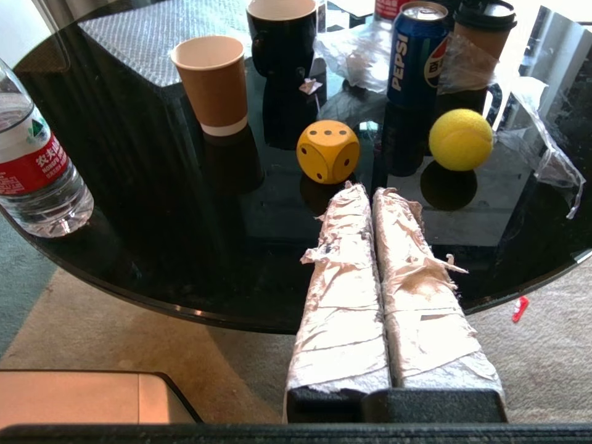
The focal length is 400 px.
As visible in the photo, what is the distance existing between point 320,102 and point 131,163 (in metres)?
0.248

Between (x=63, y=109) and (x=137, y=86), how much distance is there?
0.322 feet

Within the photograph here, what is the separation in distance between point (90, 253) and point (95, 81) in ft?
1.074

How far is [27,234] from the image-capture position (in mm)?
397

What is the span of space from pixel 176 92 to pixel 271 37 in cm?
15.6

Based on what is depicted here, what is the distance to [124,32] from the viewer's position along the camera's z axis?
0.705 metres

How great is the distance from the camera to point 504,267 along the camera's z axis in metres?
0.344

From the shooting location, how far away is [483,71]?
19.19 inches

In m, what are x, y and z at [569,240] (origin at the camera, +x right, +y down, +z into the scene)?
(0.265, 0.018, 0.359)

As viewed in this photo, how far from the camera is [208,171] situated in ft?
1.485

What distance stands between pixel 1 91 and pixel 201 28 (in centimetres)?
46.0

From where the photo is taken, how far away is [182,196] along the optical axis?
0.430 m

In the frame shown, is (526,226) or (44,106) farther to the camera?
(44,106)

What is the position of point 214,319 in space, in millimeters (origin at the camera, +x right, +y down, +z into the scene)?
(-65, 80, 330)

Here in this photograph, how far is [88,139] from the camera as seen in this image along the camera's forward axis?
1.655 ft

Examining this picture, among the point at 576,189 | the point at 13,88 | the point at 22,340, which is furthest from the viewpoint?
the point at 22,340

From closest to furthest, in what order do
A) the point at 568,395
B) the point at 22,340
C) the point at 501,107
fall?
1. the point at 501,107
2. the point at 568,395
3. the point at 22,340

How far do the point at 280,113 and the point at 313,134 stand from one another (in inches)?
5.26

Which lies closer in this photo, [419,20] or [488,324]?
[419,20]

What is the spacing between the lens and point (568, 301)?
77.3cm

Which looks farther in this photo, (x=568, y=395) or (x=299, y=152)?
(x=568, y=395)

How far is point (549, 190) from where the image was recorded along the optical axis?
400 millimetres

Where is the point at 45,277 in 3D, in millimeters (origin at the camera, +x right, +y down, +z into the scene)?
(-545, 122, 920)
